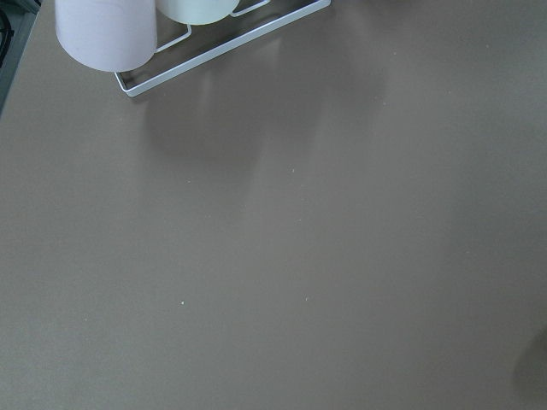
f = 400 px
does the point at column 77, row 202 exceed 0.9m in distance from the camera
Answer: No
